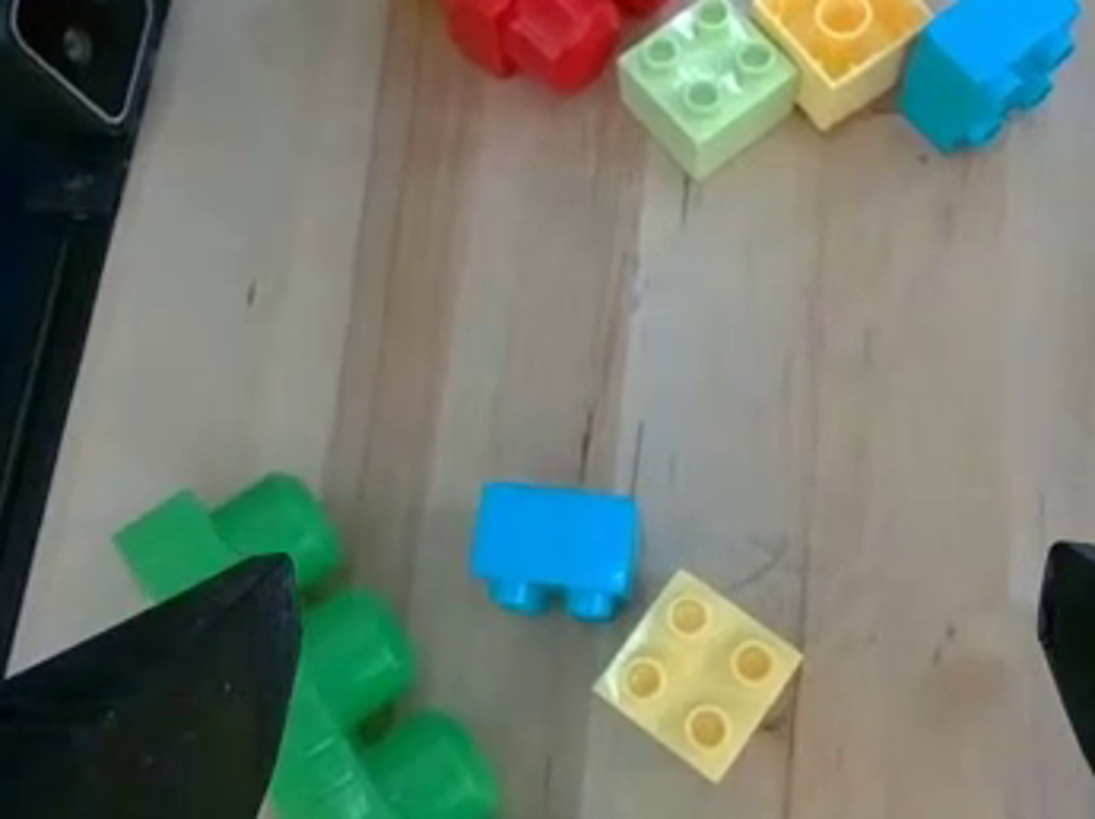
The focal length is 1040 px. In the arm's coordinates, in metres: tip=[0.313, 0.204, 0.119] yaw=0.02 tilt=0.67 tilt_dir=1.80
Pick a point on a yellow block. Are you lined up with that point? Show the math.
Yellow block: at (699, 674)
Spot straight below the gripper: (736, 676)
Offset right in the image ≈ -0.007 m
Offset up in the image ≈ 0.000 m
Image right, in the arm's axes = (cos(yaw), sin(yaw)) = (cos(0.02), sin(0.02)) = (1.000, 0.020)
Image up, in the arm's axes = (-sin(yaw), cos(yaw)) = (-0.020, 1.000)
Move = offset right * image right + offset up * image up = -0.007 * (1.000, 0.020) + 0.000 * (-0.020, 1.000) = (-0.007, 0.000) m
New position = tip + move = (0.313, 0.204) + (-0.007, 0.000) = (0.306, 0.204) m
Length of the move = sqrt((-0.007)^2 + 0.000^2) = 0.007 m
Lined up (within 0.02 m)? 0.007 < 0.02, so yes
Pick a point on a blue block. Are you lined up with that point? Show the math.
Blue block: at (557, 534)
Spot straight below the gripper: (736, 676)
Offset right in the image ≈ -0.034 m
Offset up in the image ≈ 0.028 m
Image right, in the arm's axes = (cos(yaw), sin(yaw)) = (cos(0.02), sin(0.02)) = (1.000, 0.020)
Image up, in the arm's axes = (-sin(yaw), cos(yaw)) = (-0.020, 1.000)
Move = offset right * image right + offset up * image up = -0.034 * (1.000, 0.020) + 0.028 * (-0.020, 1.000) = (-0.035, 0.027) m
New position = tip + move = (0.313, 0.204) + (-0.035, 0.027) = (0.278, 0.231) m
Length of the move = sqrt((-0.035)^2 + 0.027^2) = 0.044 m
Lined up (within 0.02 m)? 0.044 >= 0.02, so no
